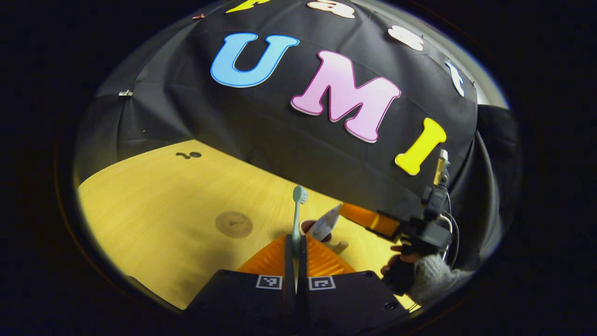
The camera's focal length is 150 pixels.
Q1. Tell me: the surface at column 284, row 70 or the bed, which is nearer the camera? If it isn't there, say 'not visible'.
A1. not visible

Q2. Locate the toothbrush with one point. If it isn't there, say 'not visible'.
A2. column 299, row 196

